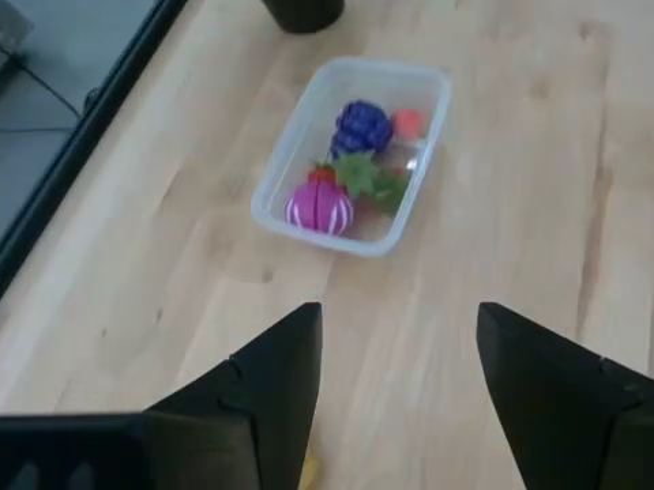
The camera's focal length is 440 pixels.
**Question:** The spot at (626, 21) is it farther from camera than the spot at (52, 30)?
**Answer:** No.

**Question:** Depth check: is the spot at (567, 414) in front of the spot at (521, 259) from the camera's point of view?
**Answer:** Yes.

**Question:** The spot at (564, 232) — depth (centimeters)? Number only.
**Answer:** 32.5

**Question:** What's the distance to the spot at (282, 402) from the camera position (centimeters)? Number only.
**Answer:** 7.2

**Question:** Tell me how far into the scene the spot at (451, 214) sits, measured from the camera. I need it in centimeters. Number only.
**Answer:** 35.6

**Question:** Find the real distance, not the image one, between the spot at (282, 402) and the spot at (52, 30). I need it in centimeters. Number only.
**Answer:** 274.8

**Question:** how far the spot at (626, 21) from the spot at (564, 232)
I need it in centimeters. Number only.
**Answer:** 24.0

